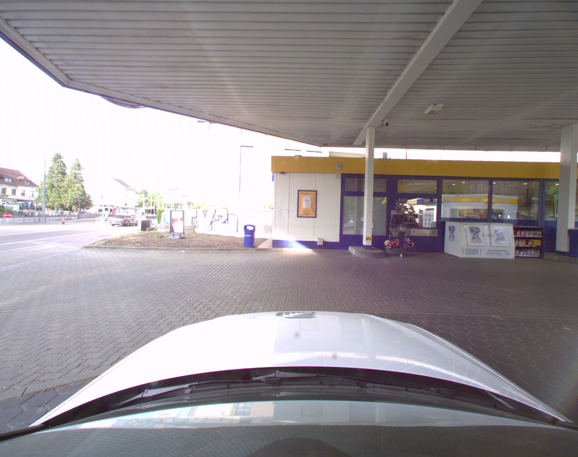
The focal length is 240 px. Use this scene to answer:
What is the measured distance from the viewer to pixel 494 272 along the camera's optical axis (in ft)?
21.2

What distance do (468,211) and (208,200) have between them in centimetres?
3444

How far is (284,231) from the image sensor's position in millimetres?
9440

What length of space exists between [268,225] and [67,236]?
49.7ft

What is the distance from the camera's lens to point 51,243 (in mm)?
13845

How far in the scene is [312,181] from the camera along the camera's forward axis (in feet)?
30.4

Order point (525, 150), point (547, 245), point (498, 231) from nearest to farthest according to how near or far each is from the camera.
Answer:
point (498, 231)
point (547, 245)
point (525, 150)

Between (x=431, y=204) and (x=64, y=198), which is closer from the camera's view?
(x=431, y=204)

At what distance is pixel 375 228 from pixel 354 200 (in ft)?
4.35

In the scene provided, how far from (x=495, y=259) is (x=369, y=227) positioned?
4181mm

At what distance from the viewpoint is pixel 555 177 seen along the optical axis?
8.72 meters

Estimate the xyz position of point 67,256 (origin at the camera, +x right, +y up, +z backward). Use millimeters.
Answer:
(-8575, -1045, -9506)

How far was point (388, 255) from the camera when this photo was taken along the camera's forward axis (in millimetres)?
8264

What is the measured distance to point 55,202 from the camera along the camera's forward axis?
62734mm

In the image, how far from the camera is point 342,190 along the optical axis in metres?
9.25

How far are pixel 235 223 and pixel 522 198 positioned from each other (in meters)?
17.3

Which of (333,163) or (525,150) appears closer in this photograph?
(333,163)

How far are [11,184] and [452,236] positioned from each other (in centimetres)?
9977

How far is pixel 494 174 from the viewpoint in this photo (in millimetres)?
8824

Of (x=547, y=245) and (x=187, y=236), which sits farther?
(x=187, y=236)

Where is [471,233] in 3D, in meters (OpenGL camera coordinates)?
(6.25, -0.15, -8.14)

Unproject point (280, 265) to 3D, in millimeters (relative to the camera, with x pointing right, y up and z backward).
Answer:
(-247, -1033, -6915)

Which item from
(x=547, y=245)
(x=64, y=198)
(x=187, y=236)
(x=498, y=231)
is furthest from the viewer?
(x=64, y=198)
